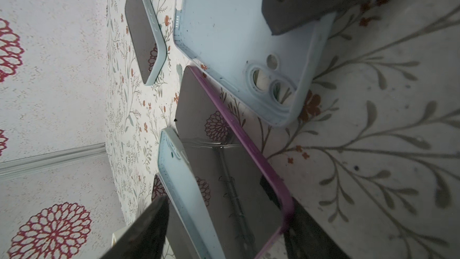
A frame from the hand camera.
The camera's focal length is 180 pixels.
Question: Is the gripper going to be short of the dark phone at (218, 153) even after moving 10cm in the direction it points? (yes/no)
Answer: No

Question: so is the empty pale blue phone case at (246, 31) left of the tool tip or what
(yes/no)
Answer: No

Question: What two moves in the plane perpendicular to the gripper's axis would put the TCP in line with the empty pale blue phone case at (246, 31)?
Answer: 1.3cm to the right, 7.7cm up

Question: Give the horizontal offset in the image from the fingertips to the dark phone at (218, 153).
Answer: 0.7cm to the left

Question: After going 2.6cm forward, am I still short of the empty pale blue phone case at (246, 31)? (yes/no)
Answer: Yes

